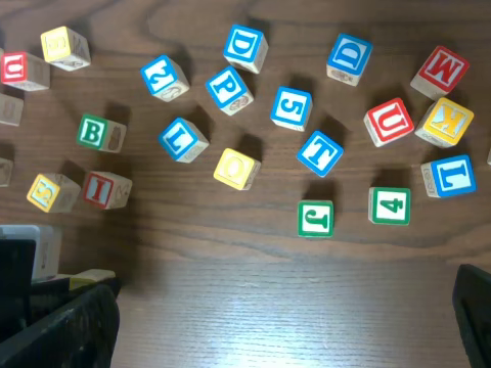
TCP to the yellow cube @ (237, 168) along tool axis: 0.203 m
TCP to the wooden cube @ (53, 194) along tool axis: 0.220 m
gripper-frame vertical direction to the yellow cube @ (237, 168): down
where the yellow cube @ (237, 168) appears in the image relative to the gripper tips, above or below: above
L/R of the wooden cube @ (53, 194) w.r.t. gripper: left
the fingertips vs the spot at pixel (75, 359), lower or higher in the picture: higher
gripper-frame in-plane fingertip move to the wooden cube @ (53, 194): left: 0.221 m, then down: 0.076 m
